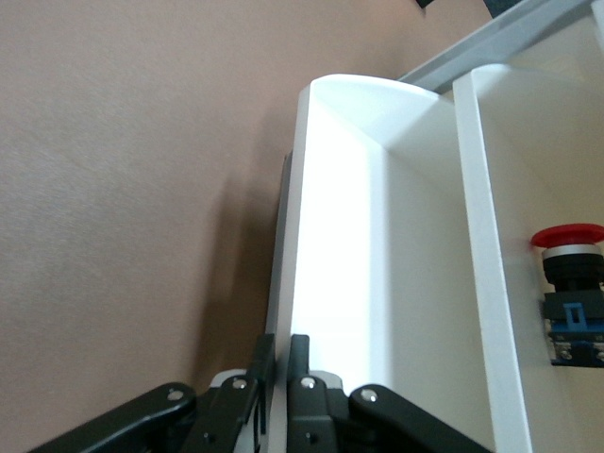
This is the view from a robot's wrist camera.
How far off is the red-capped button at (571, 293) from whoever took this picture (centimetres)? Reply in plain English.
The red-capped button at (571, 293) is at a depth of 17.9 cm.
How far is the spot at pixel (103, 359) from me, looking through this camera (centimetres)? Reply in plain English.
From where the picture was taken, the spot at pixel (103, 359) is about 18.2 cm away.
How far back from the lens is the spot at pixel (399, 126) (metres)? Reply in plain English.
The spot at pixel (399, 126) is at a depth of 0.237 m.
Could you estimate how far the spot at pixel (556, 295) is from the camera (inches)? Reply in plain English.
The camera is separated from the spot at pixel (556, 295) by 7.2 in.
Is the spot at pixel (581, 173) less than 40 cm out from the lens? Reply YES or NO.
YES.
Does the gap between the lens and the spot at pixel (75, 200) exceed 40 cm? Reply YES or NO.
NO.
